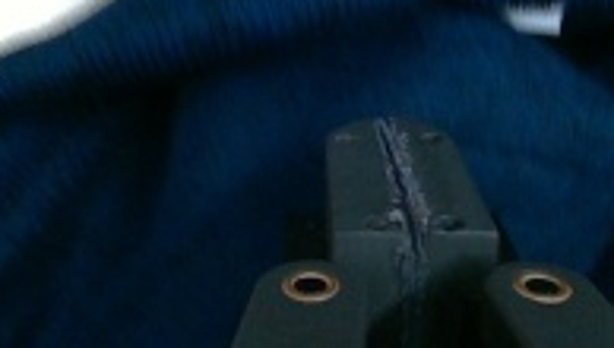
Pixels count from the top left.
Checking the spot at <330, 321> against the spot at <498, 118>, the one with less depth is the spot at <330, 321>.
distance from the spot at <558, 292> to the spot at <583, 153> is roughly 8.0 centimetres
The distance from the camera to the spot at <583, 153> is 14.4 centimetres.
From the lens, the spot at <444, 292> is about 8.0 centimetres away.
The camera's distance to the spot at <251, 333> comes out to 6.6 centimetres.
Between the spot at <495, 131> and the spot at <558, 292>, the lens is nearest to the spot at <558, 292>.
